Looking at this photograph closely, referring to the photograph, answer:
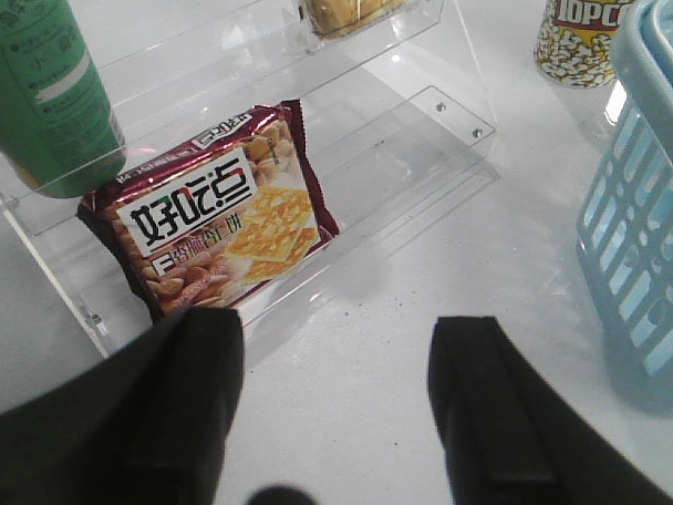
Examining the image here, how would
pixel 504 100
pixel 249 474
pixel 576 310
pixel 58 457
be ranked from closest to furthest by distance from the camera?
pixel 58 457 → pixel 249 474 → pixel 576 310 → pixel 504 100

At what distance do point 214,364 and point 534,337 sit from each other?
0.336 meters

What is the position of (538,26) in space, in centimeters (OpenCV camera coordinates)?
(22.6, -25.3, 59.6)

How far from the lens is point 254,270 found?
1.228ft

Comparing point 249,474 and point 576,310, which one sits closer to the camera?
point 249,474

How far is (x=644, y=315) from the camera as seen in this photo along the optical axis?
33.7 cm

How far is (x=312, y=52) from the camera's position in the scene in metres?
0.380

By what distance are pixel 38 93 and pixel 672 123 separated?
1.006 ft

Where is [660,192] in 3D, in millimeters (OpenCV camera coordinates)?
(179, -33, 299)

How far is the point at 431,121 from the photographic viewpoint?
514 millimetres

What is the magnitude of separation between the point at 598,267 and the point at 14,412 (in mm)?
393

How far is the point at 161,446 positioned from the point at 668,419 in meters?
0.374

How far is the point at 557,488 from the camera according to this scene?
7.1 cm

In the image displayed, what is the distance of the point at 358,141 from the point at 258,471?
0.959 feet

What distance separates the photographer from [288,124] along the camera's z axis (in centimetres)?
34.2

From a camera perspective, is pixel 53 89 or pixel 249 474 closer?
pixel 53 89

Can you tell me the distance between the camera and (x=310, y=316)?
399 millimetres

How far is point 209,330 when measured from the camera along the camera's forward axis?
0.350 feet

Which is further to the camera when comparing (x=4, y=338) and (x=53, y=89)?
(x=4, y=338)

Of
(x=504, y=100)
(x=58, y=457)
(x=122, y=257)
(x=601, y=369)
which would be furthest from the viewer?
(x=504, y=100)

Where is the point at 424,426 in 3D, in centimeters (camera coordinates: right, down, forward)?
(5.6, 11.1, 35.5)

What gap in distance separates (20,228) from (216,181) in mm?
106

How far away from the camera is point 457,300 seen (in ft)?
1.331
